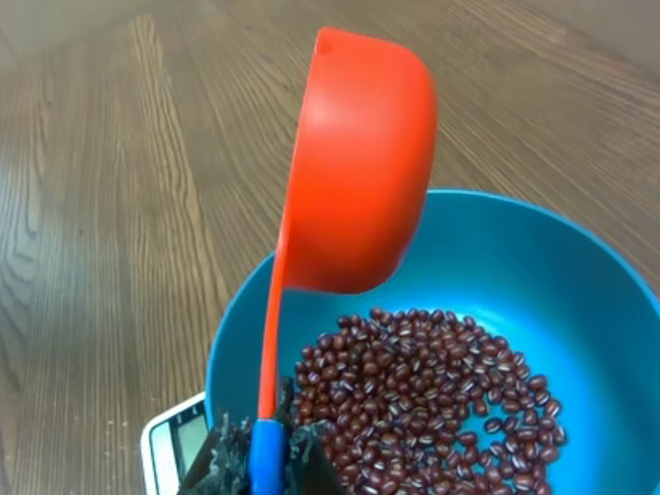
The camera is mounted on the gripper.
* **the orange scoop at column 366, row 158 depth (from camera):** 11 centimeters
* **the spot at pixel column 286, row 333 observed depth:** 26 centimeters
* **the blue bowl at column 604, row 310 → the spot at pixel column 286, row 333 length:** 14 centimeters
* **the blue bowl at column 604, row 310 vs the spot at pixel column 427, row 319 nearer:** the blue bowl at column 604, row 310
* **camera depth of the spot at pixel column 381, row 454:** 23 centimeters
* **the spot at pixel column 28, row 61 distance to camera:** 79 centimeters
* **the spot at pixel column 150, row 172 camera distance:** 50 centimeters
